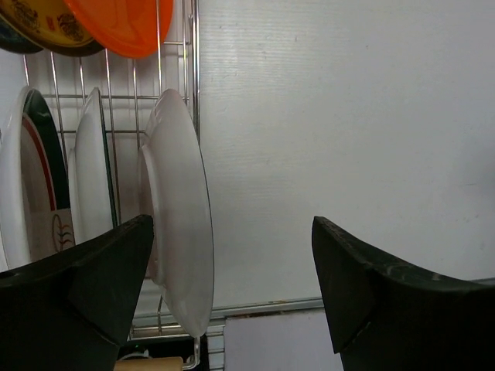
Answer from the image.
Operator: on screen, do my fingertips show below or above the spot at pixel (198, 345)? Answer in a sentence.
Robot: In the 2D image, the fingertips are above the spot at pixel (198, 345).
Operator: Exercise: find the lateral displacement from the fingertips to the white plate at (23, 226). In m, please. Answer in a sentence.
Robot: Relative to the jaws, the side-to-side position of the white plate at (23, 226) is 0.108 m to the left.
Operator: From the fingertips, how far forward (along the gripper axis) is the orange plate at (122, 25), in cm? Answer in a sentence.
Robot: Counting only the direction the gripper points, the orange plate at (122, 25) is ahead of the jaw tips by 18.6 cm.
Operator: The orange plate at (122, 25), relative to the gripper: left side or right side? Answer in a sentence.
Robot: To center on the orange plate at (122, 25), the arm must translate left.
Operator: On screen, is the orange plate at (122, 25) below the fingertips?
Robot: No.
